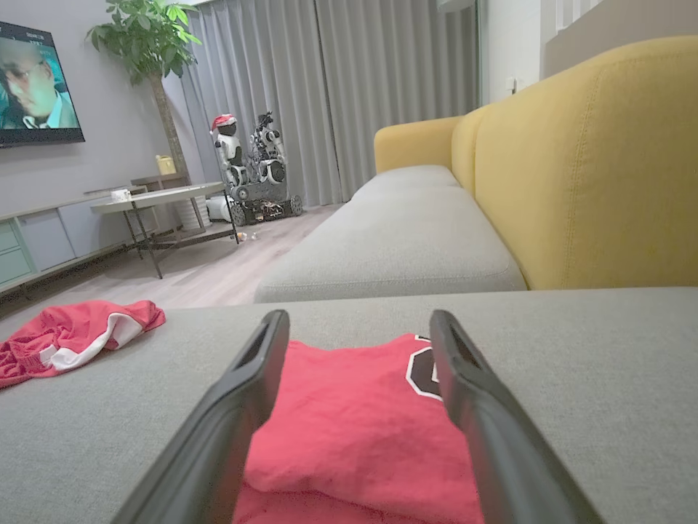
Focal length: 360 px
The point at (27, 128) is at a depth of 2.28 m.
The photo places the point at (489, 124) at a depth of 1.24 m.
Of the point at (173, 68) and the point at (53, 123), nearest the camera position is the point at (53, 123).
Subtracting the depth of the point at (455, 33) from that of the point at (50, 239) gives -1.22 m.
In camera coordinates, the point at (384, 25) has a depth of 3.40 m.
